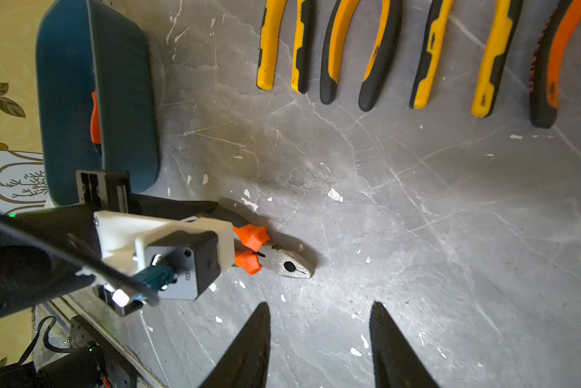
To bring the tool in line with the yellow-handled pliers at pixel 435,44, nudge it right.
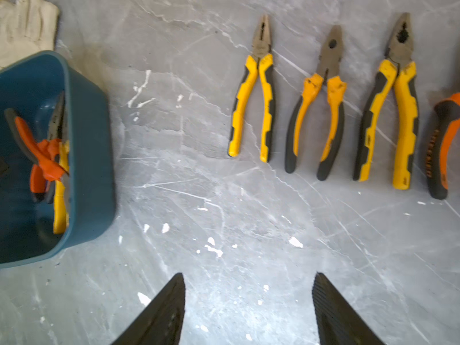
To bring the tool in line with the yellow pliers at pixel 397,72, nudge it right.
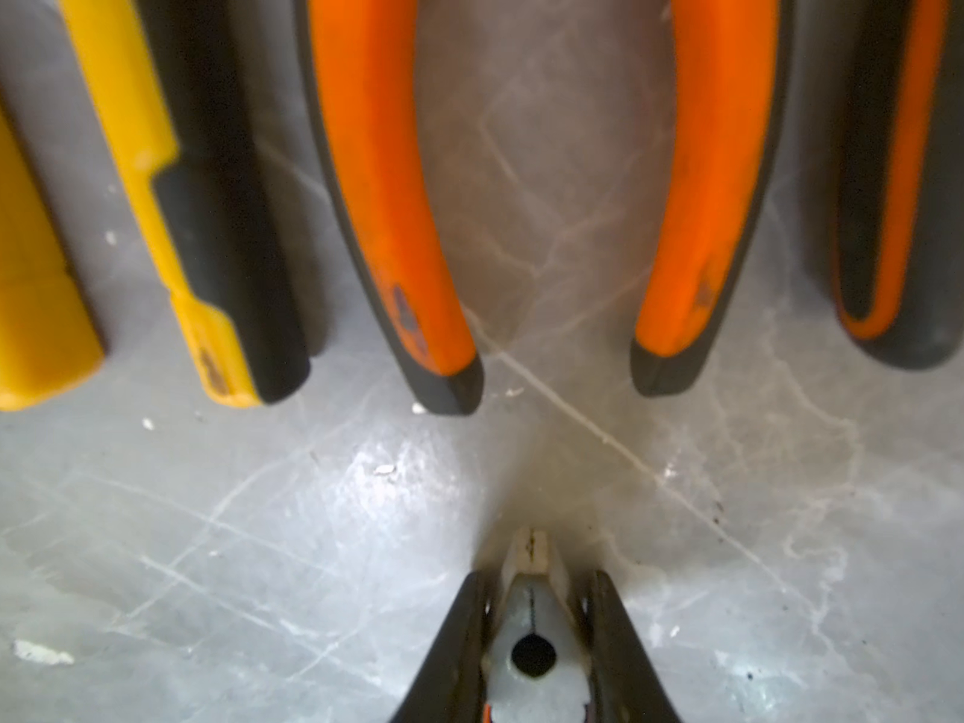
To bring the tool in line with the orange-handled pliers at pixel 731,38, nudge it right.
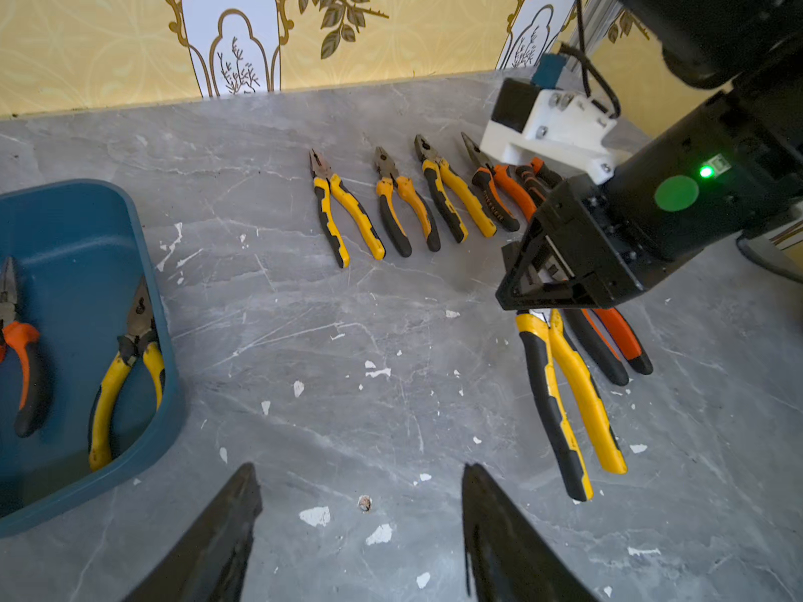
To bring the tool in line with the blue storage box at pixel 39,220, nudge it left.
